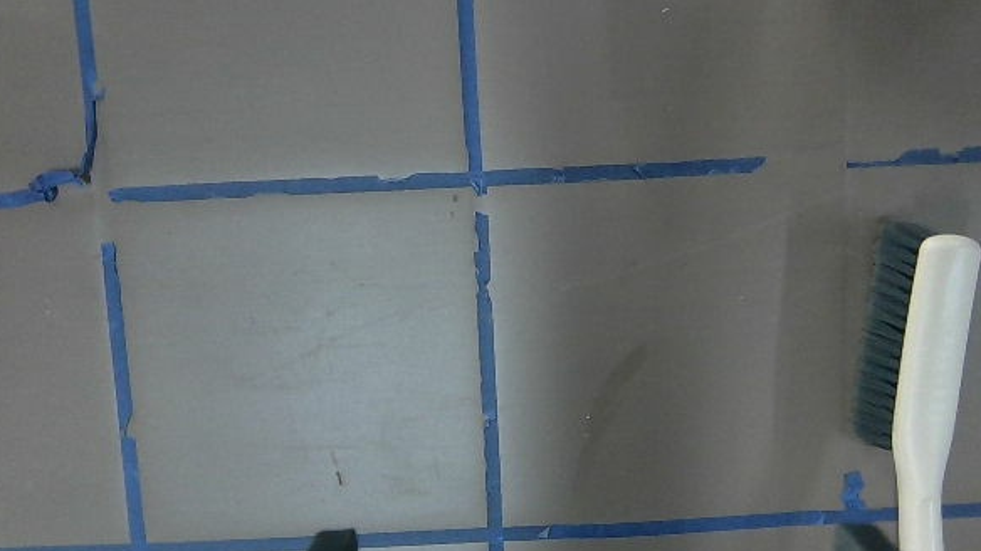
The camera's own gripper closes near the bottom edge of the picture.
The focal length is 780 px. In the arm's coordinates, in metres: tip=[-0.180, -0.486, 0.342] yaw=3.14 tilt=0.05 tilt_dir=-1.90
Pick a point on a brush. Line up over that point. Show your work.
Brush: at (926, 272)
Going straight down, the gripper lands at: (545, 320)
Gap right in the image: about 0.221 m
Gap up in the image: about 0.029 m
Image right, in the arm's axes = (cos(yaw), sin(yaw)) = (cos(3.14), sin(3.14)) = (-1.000, 0.002)
Image up, in the arm's axes = (-sin(yaw), cos(yaw)) = (-0.002, -1.000)
Move = gap right * image right + gap up * image up = 0.221 * (-1.000, 0.002) + 0.029 * (-0.002, -1.000) = (-0.221, -0.029) m
New position = tip + move = (-0.180, -0.486) + (-0.221, -0.029) = (-0.401, -0.515) m
Length of the move = sqrt((-0.221)^2 + (-0.029)^2) = 0.223 m
Lined up to begin with (within 0.02 m)? 0.223 >= 0.02, so no
